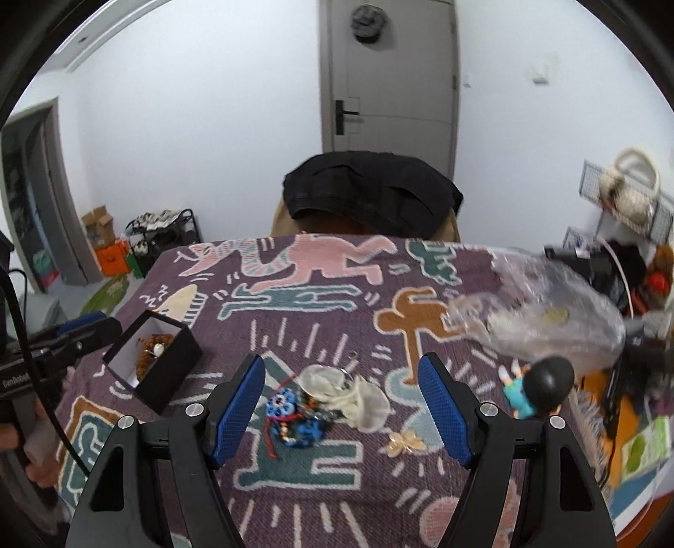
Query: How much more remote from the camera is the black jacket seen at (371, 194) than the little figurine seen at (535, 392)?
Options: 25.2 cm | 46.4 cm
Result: 46.4 cm
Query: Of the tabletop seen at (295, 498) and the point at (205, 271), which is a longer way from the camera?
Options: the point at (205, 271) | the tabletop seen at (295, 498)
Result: the point at (205, 271)
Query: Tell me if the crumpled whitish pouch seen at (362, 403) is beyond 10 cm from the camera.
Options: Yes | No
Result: Yes
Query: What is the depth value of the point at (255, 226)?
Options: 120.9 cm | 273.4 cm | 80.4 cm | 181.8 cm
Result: 181.8 cm
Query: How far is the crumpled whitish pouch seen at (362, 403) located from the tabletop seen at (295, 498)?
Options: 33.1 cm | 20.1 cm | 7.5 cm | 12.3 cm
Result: 12.3 cm
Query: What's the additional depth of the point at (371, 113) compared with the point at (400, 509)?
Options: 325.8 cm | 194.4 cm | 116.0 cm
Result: 116.0 cm
